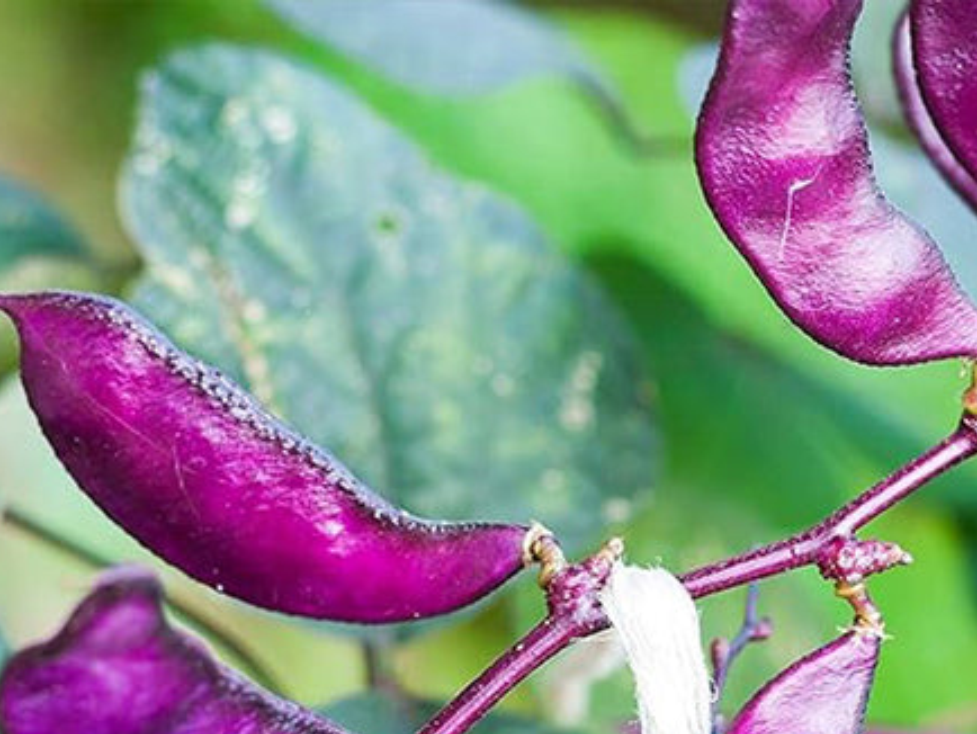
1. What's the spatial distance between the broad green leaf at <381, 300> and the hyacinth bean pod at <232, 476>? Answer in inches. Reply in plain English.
The direct distance between the broad green leaf at <381, 300> and the hyacinth bean pod at <232, 476> works out to 7.0 in.
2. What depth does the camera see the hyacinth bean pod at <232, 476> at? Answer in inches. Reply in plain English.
Along the camera's viewing axis, the hyacinth bean pod at <232, 476> is 13.8 in out.
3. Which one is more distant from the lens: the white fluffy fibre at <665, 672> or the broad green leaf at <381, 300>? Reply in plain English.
Looking at the white fluffy fibre at <665, 672> and the broad green leaf at <381, 300>, the one further back is the broad green leaf.
